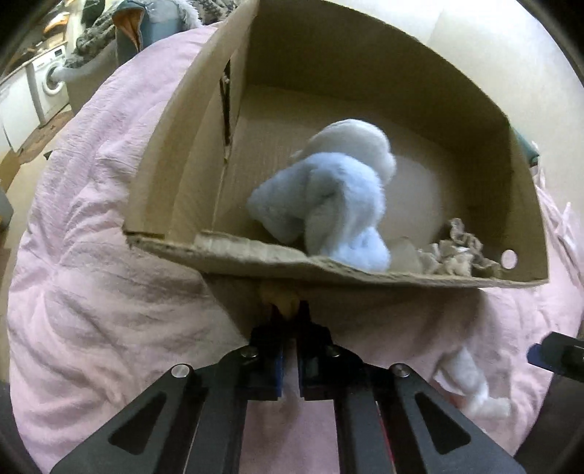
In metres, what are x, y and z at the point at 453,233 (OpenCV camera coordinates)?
(0.150, -0.013, 0.165)

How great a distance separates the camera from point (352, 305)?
133 millimetres

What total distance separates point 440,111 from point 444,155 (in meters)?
0.066

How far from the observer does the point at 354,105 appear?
186mm

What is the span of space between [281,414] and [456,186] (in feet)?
0.926

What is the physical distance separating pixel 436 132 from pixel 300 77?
16.6 centimetres

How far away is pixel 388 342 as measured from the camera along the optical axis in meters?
0.127

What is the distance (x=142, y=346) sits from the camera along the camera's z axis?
8.7 cm

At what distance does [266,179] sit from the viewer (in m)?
0.154

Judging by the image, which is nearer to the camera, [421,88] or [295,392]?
[295,392]

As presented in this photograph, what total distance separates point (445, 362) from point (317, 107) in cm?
24.3

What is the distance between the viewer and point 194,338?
0.099 meters

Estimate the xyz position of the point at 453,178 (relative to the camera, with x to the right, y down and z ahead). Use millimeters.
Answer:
(197, -83, 208)

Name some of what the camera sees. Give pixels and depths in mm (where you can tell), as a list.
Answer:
- white washing machine [49,78]
- small tan scrap [281,297]: 116 mm

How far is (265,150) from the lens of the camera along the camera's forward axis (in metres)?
0.159

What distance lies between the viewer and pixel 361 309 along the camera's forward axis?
0.133 metres

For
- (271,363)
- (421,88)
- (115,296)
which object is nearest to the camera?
(271,363)

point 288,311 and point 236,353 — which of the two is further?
point 288,311
